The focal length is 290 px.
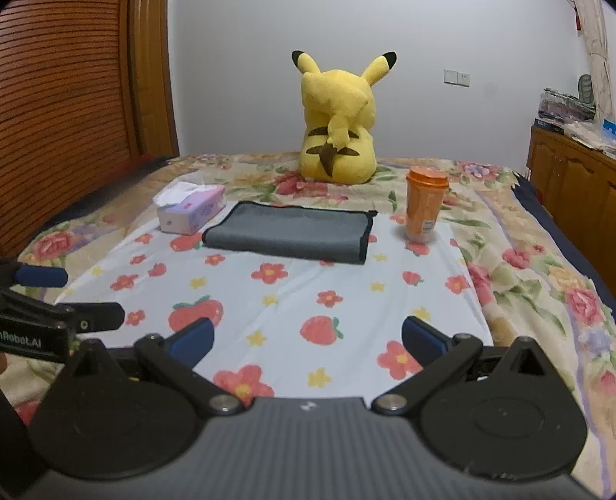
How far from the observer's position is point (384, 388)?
0.875 feet

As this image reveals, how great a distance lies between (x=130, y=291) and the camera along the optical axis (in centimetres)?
39.5

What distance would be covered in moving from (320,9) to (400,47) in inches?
21.54

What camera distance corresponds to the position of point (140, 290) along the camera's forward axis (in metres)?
0.397

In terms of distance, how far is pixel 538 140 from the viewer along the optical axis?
4.190 ft

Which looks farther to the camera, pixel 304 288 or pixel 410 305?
pixel 304 288

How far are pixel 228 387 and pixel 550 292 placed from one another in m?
0.563

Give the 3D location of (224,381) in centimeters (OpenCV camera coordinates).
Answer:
(-9.1, 13.8, 27.5)

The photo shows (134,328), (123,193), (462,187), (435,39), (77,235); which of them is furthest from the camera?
(435,39)

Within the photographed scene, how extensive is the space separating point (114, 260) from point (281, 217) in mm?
358

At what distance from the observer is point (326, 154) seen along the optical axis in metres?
0.761

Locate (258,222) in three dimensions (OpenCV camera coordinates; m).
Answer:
(-0.103, -0.061, 0.566)

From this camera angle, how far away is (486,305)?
1.216 feet

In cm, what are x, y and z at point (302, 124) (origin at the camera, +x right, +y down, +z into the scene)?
(-4.6, -83.3, 171.7)

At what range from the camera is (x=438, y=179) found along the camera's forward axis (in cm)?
44.7

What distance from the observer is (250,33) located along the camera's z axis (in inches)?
55.72

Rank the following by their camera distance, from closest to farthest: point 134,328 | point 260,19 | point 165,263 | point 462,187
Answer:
point 134,328, point 165,263, point 462,187, point 260,19

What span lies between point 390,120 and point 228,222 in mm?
1441

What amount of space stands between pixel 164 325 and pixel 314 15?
6.018 feet

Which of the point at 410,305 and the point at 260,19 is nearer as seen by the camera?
the point at 410,305

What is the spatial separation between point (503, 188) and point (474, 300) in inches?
27.63

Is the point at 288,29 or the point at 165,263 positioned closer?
the point at 165,263

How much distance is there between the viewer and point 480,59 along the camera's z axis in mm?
1211
